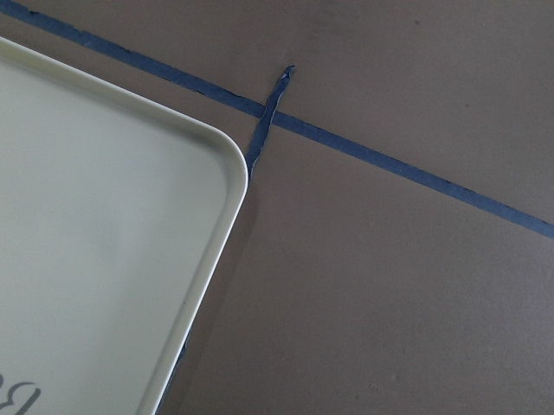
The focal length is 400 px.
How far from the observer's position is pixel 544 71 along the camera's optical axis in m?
0.312

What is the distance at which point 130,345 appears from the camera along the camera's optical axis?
244mm

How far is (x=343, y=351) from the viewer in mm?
266

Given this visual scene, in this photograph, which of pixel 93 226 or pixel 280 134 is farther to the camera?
pixel 280 134

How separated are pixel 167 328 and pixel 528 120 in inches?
11.82

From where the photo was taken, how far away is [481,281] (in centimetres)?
28.6

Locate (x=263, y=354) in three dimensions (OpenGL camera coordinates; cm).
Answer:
(-0.9, -9.3, -25.8)

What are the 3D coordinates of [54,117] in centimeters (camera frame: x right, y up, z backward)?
(-14.0, 5.8, -25.1)

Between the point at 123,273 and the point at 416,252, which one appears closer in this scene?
the point at 123,273

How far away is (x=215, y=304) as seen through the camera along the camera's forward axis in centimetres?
25.7

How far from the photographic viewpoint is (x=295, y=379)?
0.852 feet

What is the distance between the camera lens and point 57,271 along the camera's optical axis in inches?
9.54

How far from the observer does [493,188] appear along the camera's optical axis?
0.968 ft

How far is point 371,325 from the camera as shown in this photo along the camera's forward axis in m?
0.271

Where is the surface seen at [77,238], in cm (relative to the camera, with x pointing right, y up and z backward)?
(-12.2, -1.7, -24.6)

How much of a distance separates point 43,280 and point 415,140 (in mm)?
261

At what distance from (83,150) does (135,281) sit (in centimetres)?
8.8

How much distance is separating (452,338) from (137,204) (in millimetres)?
230

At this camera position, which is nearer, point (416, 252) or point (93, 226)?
point (93, 226)

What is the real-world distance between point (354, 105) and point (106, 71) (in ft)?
0.552
